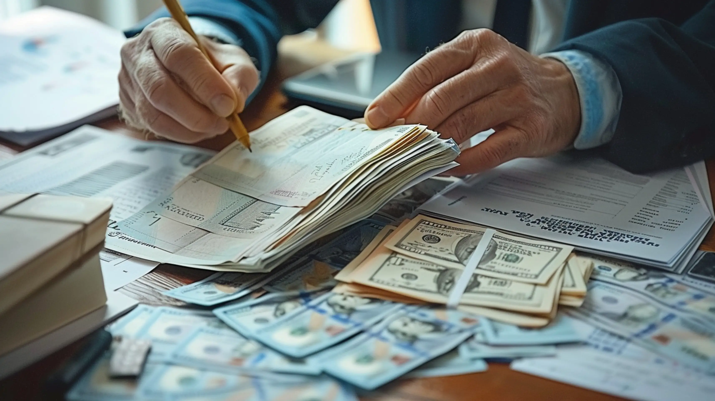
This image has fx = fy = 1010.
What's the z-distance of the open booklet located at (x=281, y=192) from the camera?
82.7 cm
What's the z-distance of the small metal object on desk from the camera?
67.3 cm
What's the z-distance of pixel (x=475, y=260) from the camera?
75.4 cm
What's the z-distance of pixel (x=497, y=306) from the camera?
70.6 cm
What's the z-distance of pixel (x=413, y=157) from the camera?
80.0 cm
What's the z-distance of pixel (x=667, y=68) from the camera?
92.6 cm
